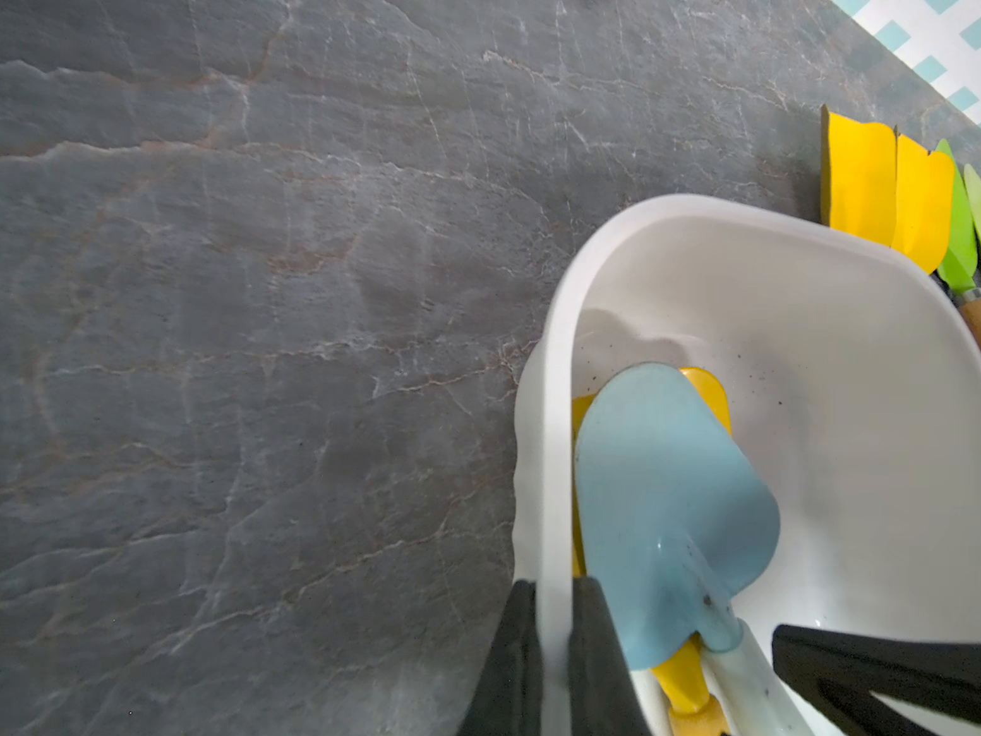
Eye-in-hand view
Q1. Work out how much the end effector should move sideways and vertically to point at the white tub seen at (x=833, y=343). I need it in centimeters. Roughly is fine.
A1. 12 cm to the right and 2 cm up.

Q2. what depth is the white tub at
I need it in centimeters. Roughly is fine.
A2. Around 18 cm.

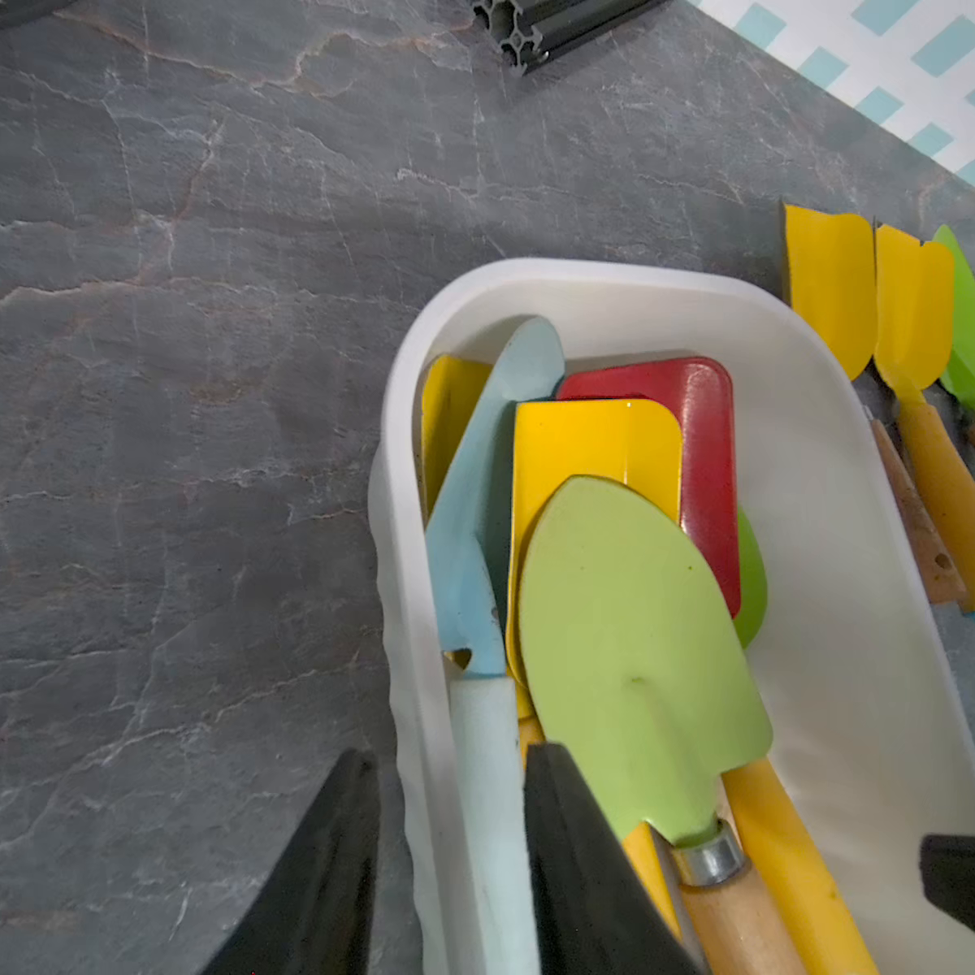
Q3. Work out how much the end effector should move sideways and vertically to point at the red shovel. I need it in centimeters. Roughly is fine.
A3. 8 cm to the right and 3 cm up.

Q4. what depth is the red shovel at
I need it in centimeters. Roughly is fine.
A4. Around 19 cm.

